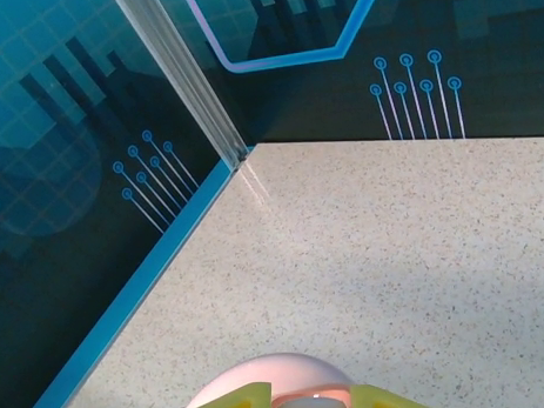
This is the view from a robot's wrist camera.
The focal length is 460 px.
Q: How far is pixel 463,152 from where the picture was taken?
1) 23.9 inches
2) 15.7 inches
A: 1)
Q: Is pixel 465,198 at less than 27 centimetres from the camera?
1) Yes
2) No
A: 2)
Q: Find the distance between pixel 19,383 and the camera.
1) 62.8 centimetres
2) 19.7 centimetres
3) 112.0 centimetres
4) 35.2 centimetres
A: 1)
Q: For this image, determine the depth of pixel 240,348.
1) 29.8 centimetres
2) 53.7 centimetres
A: 2)
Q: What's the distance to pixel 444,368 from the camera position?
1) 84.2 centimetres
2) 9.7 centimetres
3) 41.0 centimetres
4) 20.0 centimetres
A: 3)
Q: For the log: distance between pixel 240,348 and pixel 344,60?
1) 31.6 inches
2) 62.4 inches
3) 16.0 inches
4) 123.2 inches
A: 3)
